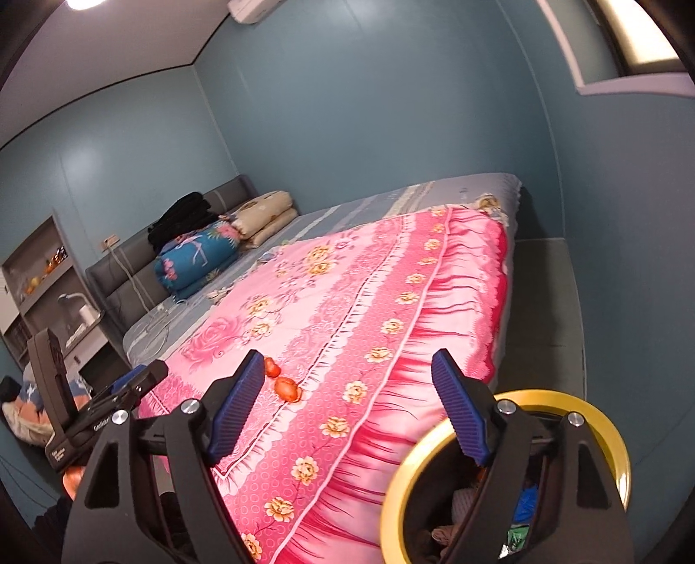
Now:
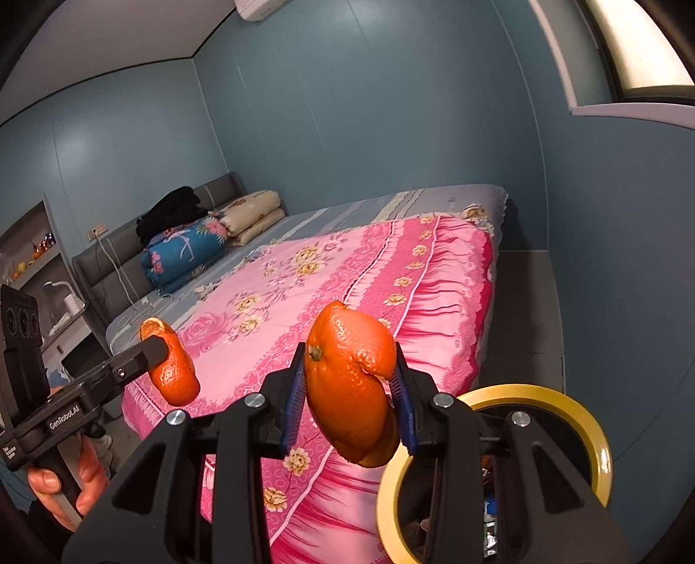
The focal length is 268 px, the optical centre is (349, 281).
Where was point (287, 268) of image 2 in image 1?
[299, 268]
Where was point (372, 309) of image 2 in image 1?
[384, 308]
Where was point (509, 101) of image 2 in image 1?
[515, 86]
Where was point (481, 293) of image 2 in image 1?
[497, 287]
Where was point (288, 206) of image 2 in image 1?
[300, 205]
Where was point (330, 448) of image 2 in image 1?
[339, 457]
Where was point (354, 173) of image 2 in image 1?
[364, 169]
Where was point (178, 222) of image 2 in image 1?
[189, 228]
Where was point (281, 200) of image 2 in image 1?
[292, 200]
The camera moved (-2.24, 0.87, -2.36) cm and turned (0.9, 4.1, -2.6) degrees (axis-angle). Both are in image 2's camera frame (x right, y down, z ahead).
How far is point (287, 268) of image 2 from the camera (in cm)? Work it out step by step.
Match in image 1: (299, 268)
Lens distortion: small
With the camera's turn undone = (299, 268) rotated by (-0.9, -4.1, 2.6) degrees = (279, 269)
Shift in x = 279 − 287 = -8 px, too small to triangulate
Estimated depth ≈ 112.0 cm
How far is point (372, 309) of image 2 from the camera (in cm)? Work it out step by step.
Match in image 1: (384, 308)
Lens distortion: small
With the camera's turn undone = (384, 308) rotated by (-0.9, -4.1, 2.6) degrees = (363, 313)
Shift in x = 363 − 372 = -9 px, too small to triangulate
Estimated depth ≈ 65.5 cm
